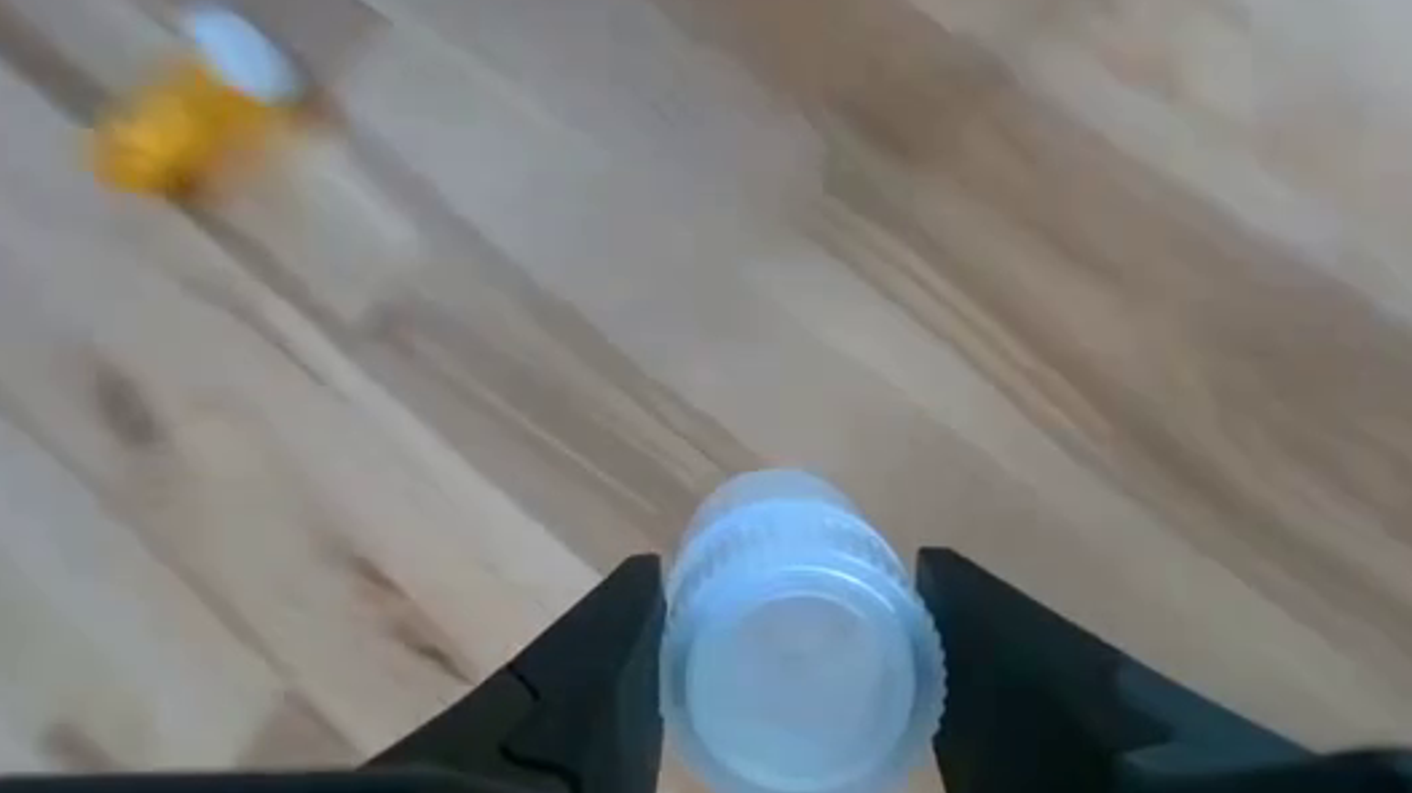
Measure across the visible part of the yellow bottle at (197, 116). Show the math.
Actual size ≈ 6.3 cm
Edge pixels: (138, 191), (264, 35)
Size in pixels = √((264 − 138)² + (191 − 35)²) = 201 px
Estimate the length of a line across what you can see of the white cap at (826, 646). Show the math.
Actual size ≈ 2.8 cm
Edge pixels: (665, 646), (939, 646)
Size in pixels = 939 − 665 = 274 px
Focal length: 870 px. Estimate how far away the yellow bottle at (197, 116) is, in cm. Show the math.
Depth = focal length × actual size ÷ size in pixels = 870 × 6.3 ÷ 201 = 27.3 cm
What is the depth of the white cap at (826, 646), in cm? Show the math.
Depth = focal length × actual size ÷ size in pixels = 870 × 2.8 ÷ 274 = 8.9 cm
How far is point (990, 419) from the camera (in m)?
0.213
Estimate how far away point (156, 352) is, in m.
0.279
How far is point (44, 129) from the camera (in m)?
0.292
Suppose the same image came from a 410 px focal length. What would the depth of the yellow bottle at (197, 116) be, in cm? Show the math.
Depth = focal length × actual size ÷ size in pixels = 410 × 6.3 ÷ 201 = 12.9 cm
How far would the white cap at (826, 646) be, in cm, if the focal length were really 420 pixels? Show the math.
Depth = focal length × actual size ÷ size in pixels = 420 × 2.8 ÷ 274 = 4.3 cm
